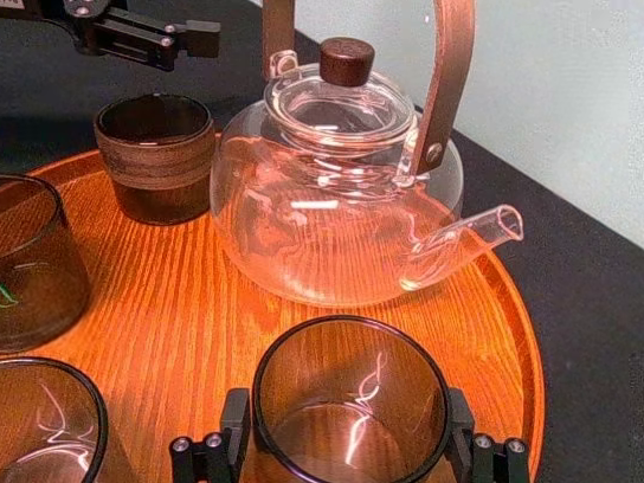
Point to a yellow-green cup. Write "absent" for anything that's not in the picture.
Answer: absent
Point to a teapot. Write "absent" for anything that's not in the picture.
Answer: [303, 225]
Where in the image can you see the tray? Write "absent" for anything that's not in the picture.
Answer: [185, 304]
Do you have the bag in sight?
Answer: no
